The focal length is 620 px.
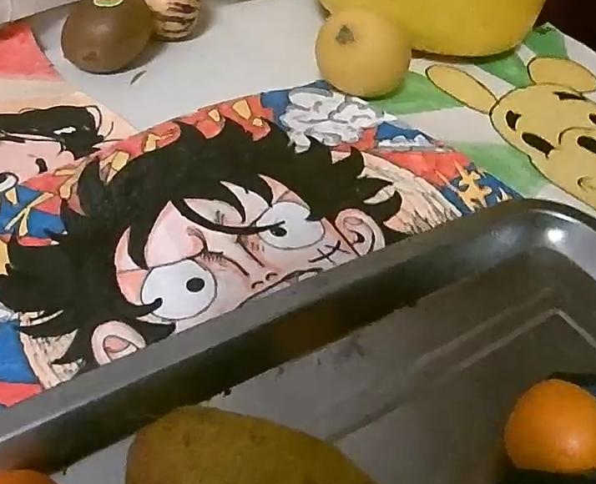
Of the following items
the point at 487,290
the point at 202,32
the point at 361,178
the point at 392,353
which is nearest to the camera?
the point at 392,353

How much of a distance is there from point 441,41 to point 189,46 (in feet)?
0.56

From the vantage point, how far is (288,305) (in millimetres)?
212

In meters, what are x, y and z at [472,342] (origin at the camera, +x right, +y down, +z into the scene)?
(0.065, 0.036, 0.222)

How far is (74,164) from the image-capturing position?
288mm

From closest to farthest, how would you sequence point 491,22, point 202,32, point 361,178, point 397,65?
point 361,178 < point 397,65 < point 491,22 < point 202,32

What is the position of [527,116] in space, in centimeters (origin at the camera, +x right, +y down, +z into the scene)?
(15.1, -8.7, 38.6)

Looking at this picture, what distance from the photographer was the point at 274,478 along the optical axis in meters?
0.12

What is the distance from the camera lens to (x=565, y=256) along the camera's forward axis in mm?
264

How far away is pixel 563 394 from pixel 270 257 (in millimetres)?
126

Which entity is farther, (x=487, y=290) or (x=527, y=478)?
(x=487, y=290)

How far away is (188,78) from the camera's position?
371mm

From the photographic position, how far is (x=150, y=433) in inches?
5.37

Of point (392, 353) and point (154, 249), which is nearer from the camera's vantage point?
point (392, 353)

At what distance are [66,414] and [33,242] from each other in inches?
3.94

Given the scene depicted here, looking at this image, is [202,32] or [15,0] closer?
[15,0]

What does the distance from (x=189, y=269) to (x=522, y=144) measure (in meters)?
0.22

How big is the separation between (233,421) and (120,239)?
134 mm

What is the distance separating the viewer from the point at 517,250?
263mm

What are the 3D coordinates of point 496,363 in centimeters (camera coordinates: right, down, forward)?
(7.3, 4.2, 21.5)

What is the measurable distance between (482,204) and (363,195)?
0.189 feet

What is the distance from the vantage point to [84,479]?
165mm

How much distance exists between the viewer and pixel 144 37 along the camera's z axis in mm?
368
